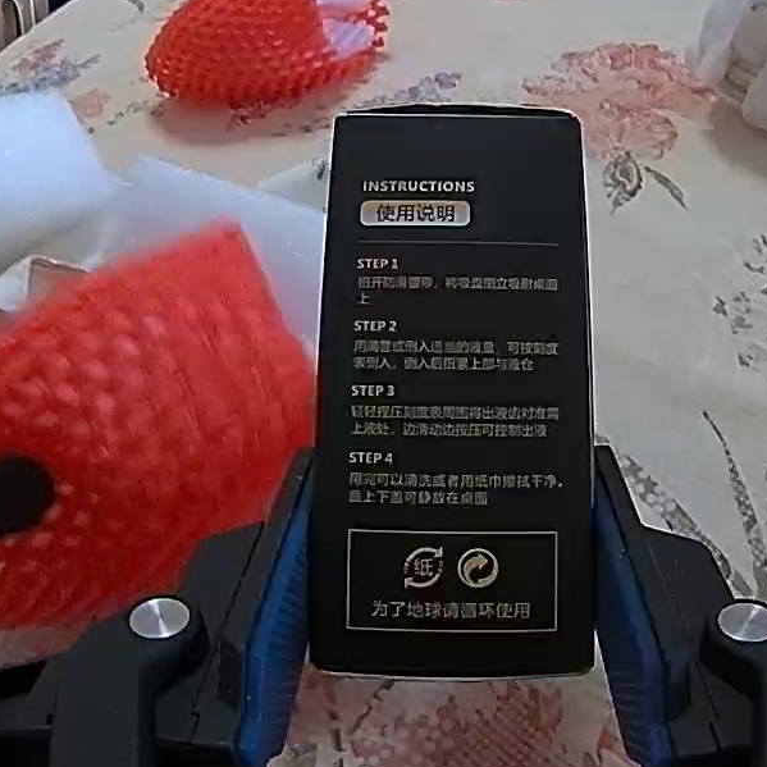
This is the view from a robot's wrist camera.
<question>What depth direction, closer to the camera or farther from it, takes the foam block near 0,176 to the black box near 456,401?</question>
<answer>closer</answer>
<question>From the camera's view, does the black box near 456,401 sit to the right or to the left of the foam block near 0,176?</question>
<answer>right</answer>
<question>Does the black box near 456,401 span more than 9 cm in width?</question>
<answer>No</answer>
